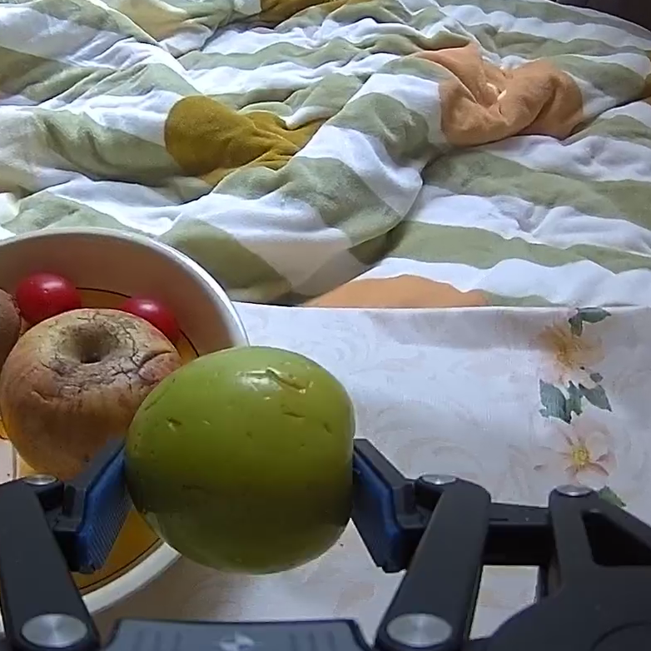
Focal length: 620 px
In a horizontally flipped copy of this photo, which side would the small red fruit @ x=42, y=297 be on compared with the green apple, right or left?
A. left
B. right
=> B
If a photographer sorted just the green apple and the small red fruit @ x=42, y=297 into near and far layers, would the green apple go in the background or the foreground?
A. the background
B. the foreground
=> B
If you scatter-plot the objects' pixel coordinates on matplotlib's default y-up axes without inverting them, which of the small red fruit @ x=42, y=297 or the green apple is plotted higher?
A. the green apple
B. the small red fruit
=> A
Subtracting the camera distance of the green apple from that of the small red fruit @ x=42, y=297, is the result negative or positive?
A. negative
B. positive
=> B
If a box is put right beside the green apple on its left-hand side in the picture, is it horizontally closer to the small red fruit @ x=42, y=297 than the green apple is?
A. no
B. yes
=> B
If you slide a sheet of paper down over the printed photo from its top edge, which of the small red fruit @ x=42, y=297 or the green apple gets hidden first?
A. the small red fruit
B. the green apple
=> A
